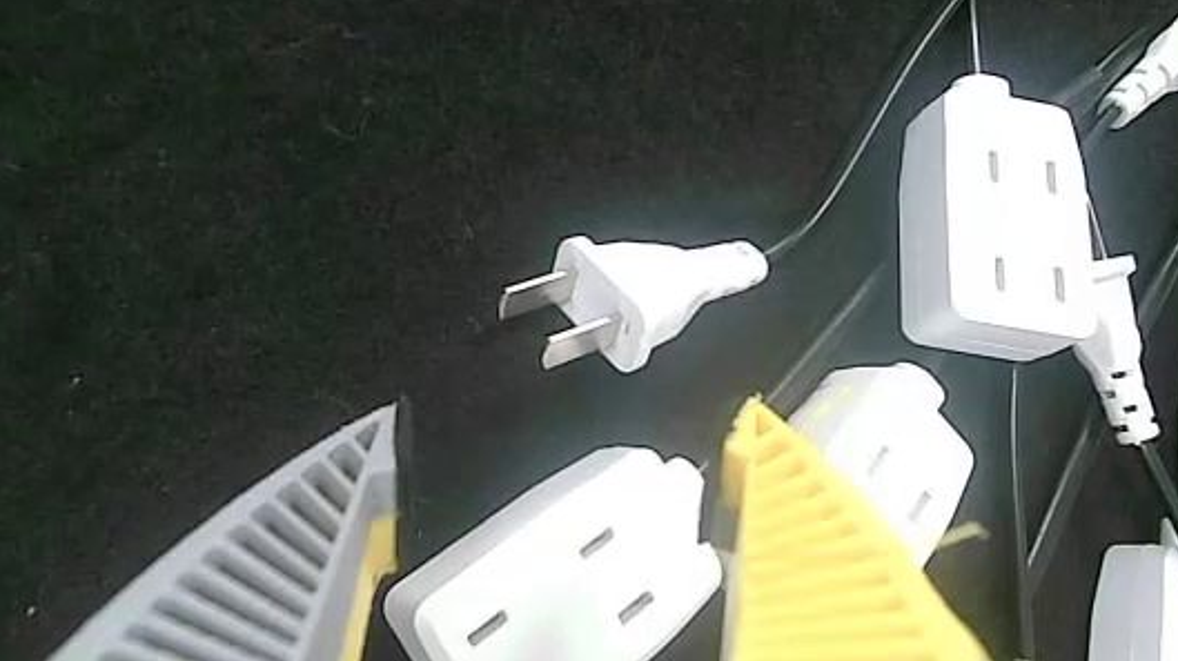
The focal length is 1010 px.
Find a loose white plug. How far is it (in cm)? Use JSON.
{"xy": [633, 292], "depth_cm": 15.9}
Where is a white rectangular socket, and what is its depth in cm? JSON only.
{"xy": [555, 628], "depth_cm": 14.6}
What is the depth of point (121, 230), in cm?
15.0
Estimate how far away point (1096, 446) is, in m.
0.21
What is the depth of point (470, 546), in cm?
14.9
